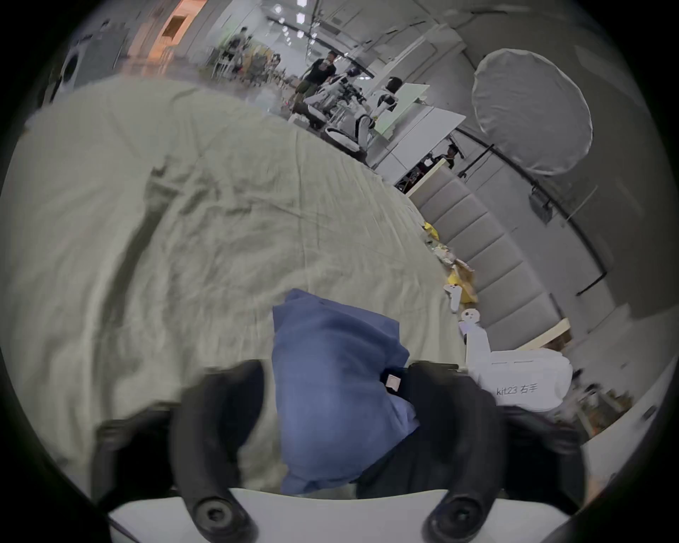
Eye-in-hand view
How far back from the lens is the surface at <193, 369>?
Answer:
12.2 cm
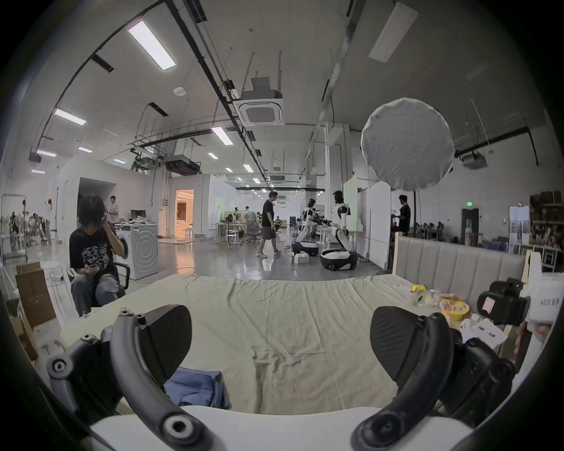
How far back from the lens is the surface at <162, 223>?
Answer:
629.8 cm
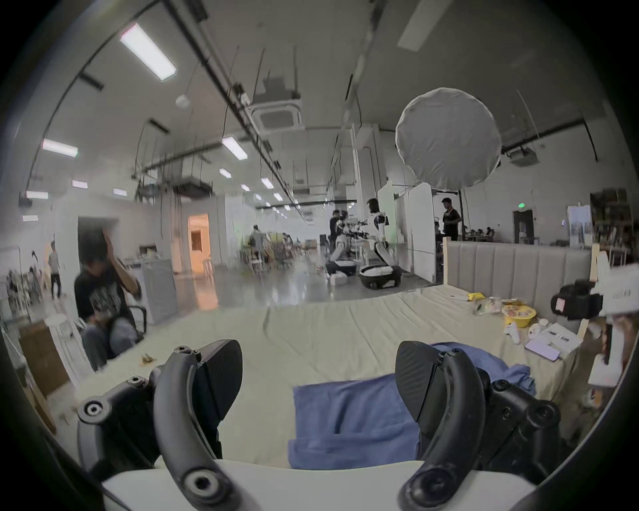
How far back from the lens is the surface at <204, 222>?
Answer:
657.2 cm
